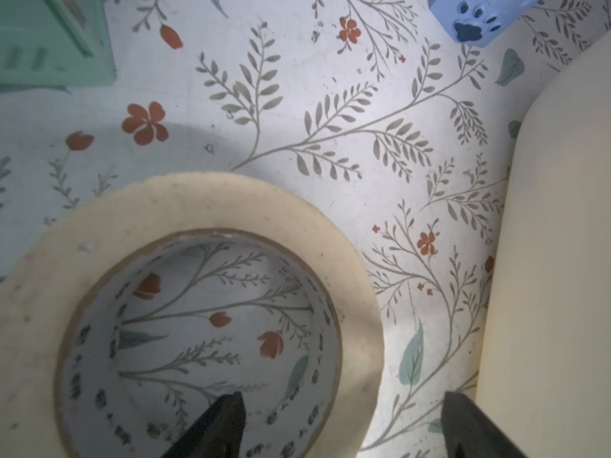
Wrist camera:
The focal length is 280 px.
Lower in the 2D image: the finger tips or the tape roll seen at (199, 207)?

the finger tips

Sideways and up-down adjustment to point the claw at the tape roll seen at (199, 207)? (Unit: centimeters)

left by 4.3, then up by 6.0

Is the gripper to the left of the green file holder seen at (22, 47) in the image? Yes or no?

no

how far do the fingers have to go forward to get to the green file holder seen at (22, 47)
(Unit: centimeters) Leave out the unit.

3.8

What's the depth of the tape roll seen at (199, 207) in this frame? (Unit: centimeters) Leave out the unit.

8.6

